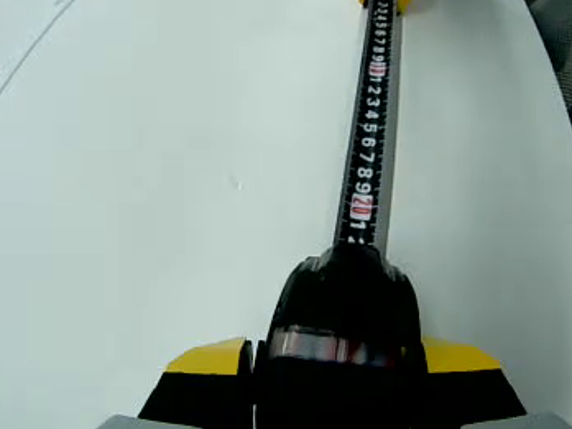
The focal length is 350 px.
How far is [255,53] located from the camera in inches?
9.82

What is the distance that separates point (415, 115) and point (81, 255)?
23.9 centimetres

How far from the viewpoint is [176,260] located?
194 millimetres

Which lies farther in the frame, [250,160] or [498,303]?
[250,160]

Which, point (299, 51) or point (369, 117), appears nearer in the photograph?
point (369, 117)

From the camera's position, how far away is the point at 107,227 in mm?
210

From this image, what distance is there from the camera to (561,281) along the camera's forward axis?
0.493 feet

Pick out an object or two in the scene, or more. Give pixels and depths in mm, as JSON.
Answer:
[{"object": "blade", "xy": [372, 119], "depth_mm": 209}, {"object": "black case", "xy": [339, 355], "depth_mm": 79}]

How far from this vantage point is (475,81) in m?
0.210

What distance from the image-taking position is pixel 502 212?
0.567ft

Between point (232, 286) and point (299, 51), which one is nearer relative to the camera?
point (232, 286)

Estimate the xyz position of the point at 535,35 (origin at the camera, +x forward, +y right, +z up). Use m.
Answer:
(0.221, 0.218, 0.157)

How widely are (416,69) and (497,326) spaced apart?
0.590 ft

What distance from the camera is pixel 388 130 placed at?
20.4cm

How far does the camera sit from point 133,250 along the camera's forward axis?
0.659 feet

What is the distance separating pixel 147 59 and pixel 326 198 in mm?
206

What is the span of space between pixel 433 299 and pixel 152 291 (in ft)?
0.503

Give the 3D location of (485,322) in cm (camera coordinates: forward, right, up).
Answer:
(15.3, 9.9, -6.0)
